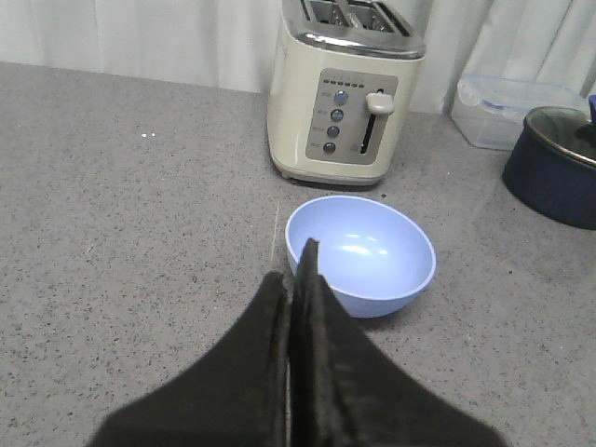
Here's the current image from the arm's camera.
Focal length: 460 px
[request] When you look at this picture and think about how far things are from the camera, which would you say is nearer, point <327, 135> or point <461, 76>? Answer in a sentence.
[reply] The nearer one is point <327, 135>.
[request] Where along the depth axis is point <488, 57>, counting from the camera? Use m. Answer in a sentence.
[reply] That's 0.744 m.
[request] Say the depth of point <13, 38>. Use m. Tell me briefly.
[reply] About 0.678 m.
[request] Which is the more distant of point <79, 327> and point <318, 51>? Answer in a sentence.
[reply] The farther one is point <318, 51>.
[request] Please report the distance between the lens and point <232, 91>. Use m. Answer in a sentence.
[reply] The camera is 0.742 m from point <232, 91>.
